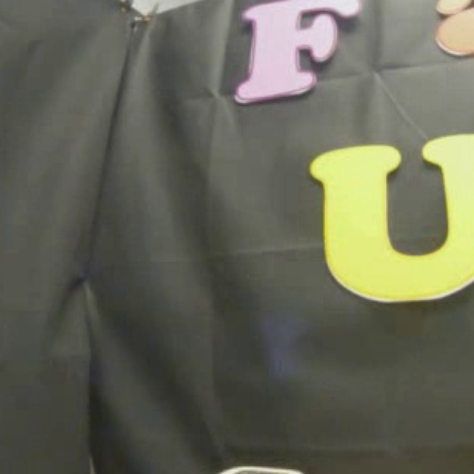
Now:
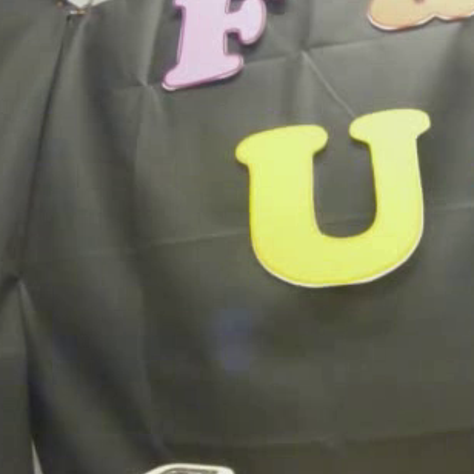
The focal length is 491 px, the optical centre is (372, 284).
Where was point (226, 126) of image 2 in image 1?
[300, 142]
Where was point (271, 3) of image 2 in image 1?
[342, 22]
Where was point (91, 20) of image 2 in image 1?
[157, 28]
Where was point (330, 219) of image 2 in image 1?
[402, 237]
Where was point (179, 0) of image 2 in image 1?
[248, 14]
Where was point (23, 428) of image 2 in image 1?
[83, 427]
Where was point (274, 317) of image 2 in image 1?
[343, 329]
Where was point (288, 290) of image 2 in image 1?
[360, 303]
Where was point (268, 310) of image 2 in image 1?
[338, 321]
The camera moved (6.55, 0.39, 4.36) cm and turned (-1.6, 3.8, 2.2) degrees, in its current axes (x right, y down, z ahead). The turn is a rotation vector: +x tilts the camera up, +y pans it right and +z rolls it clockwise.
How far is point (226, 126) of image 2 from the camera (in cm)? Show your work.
In image 1: (300, 142)
Lens distortion: too large to triangulate
Estimated depth ≈ 89.8 cm
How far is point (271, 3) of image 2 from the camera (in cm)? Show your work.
In image 1: (342, 22)
Lens distortion: too large to triangulate
Estimated depth ≈ 94.7 cm
